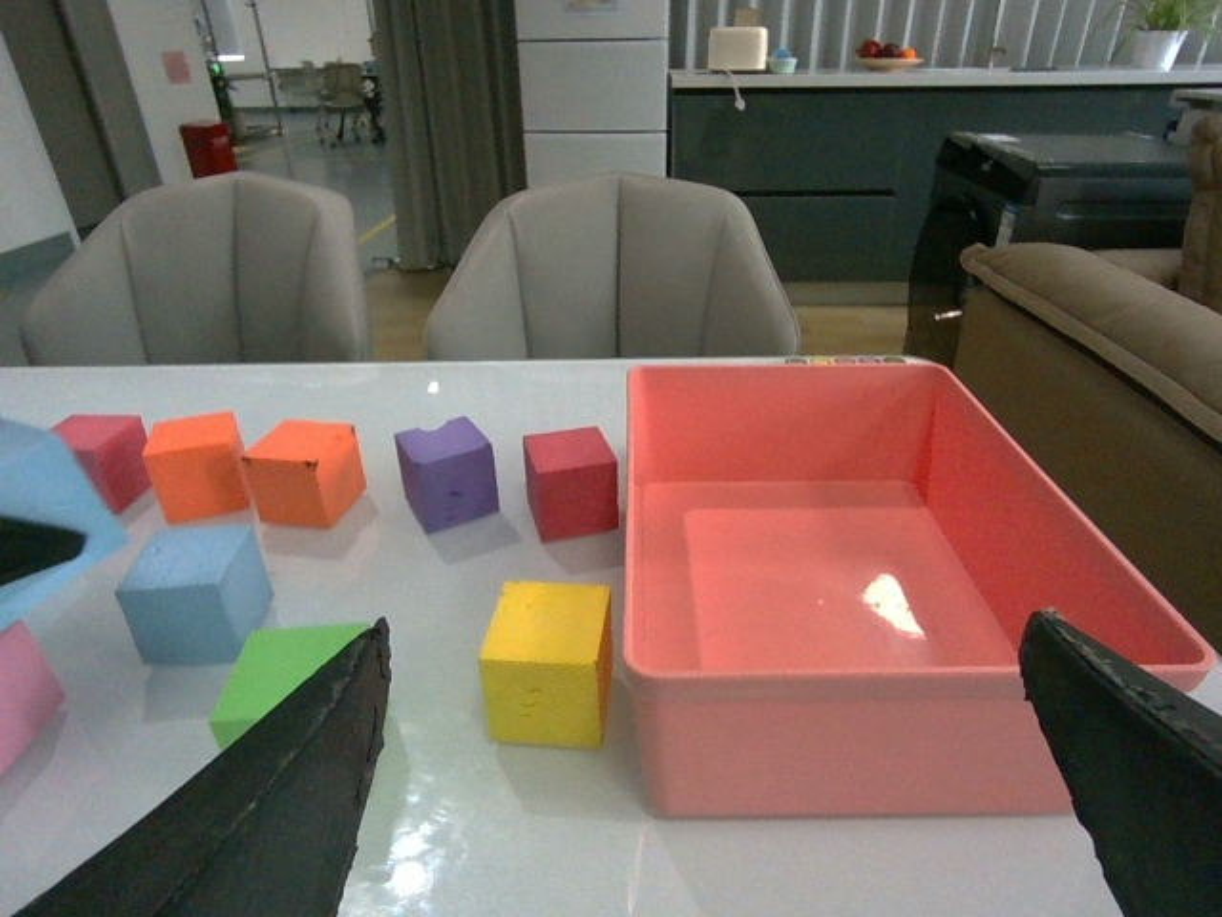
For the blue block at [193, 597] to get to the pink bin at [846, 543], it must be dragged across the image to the right.
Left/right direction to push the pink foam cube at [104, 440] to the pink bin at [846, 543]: right.
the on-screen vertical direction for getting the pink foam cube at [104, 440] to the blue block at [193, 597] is down
